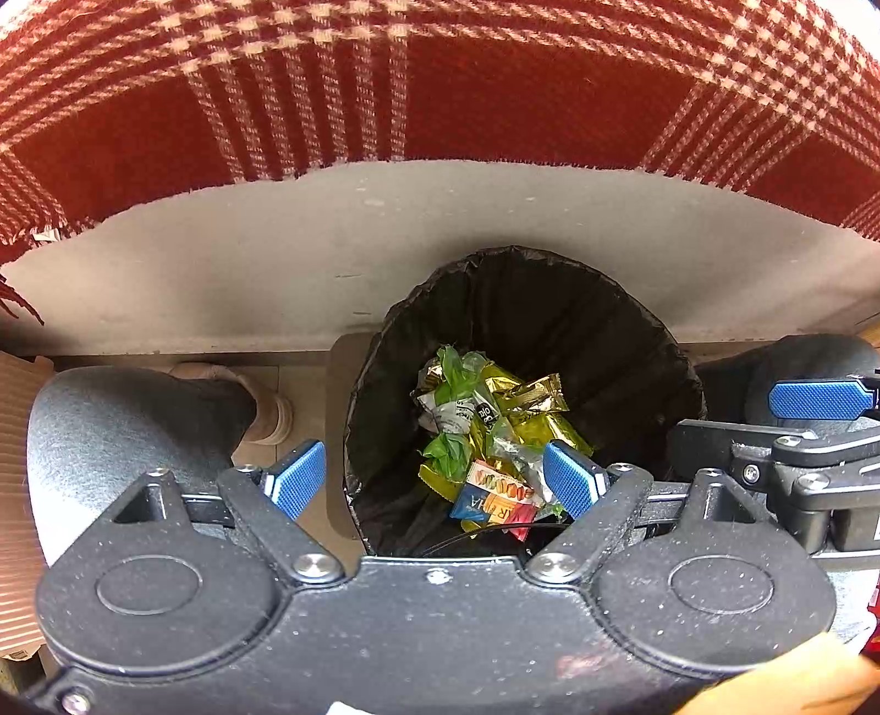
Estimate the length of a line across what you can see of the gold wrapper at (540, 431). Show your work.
Actual size ≈ 6.6 cm
Endpoints: (513, 429), (580, 435)
Apparent size = √((580 - 513)² + (435 - 429)²) = 67 px
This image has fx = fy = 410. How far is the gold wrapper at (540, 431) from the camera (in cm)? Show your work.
Depth = focal length · actual size / apparent size = 410 · 6.6 / 67 = 40.4 cm
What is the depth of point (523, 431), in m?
0.39
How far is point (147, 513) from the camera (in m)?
0.08
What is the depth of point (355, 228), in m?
0.32
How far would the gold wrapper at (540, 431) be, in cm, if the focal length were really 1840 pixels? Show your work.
Depth = focal length · actual size / apparent size = 1840 · 6.6 / 67 = 181.3 cm
